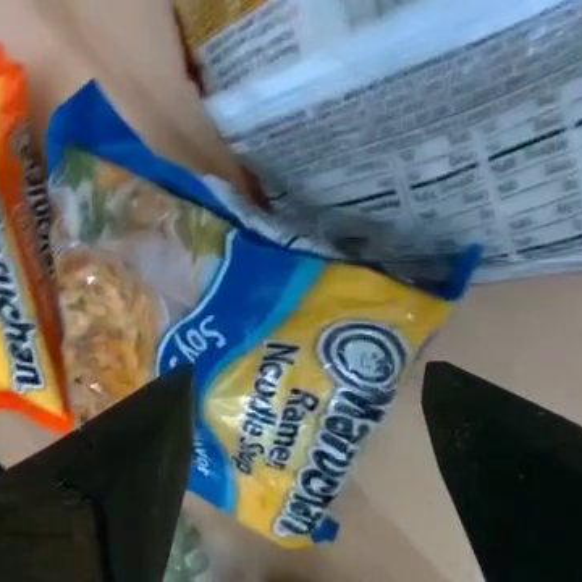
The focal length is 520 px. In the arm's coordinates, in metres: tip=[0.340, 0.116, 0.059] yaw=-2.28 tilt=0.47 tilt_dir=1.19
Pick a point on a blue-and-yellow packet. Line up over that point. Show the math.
Blue-and-yellow packet: at (288, 403)
Going straight down, the gripper lands at: (324, 356)
Error right in the picture ≈ -0.007 m
Error up in the picture ≈ -0.014 m
Picture right, in the arm's axes = (cos(yaw), sin(yaw)) = (cos(-2.28), sin(-2.28)) = (-0.651, -0.759)
Picture up, in the arm's axes = (-sin(yaw), cos(yaw)) = (0.759, -0.651)
Move = error right × picture right + error up × picture up = -0.007 × (-0.651, -0.759) + (-0.014) × (0.759, -0.651) = (-0.006, 0.014) m
New position = tip + move = (0.340, 0.116) + (-0.006, 0.014) = (0.334, 0.130) m
Length of the move = √((-0.006)² + 0.014²) = 0.015 m
Lined up before the move (within 0.02 m)? 0.015 < 0.02, so yes
